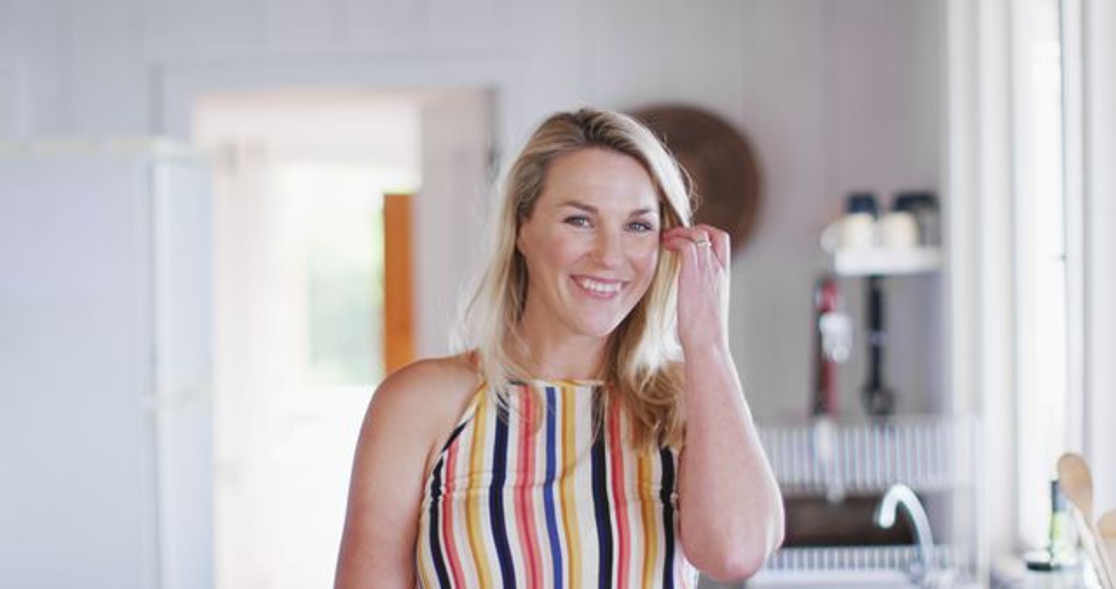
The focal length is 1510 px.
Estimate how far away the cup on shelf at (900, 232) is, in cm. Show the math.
Opposite edges: (877, 231), (918, 231)
Physical span ~ 9.7 cm
Span in pixels = 918 - 877 = 41 px
Distance from the camera = focal length * physical span / span in pixels = 1510 * 9.7 / 41 = 357.2 cm
